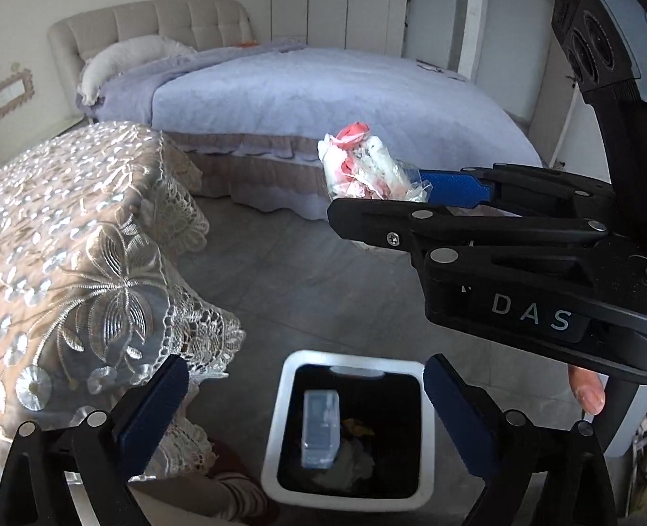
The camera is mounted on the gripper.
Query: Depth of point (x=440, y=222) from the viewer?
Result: Somewhere near 0.082 m.
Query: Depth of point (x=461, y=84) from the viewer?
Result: Somewhere near 1.217 m.
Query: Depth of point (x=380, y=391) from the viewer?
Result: Somewhere near 0.421 m.
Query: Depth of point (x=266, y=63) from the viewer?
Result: Somewhere near 1.027 m.
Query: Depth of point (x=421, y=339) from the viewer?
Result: Somewhere near 0.742 m.
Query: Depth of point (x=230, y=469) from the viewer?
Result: Somewhere near 0.441 m.
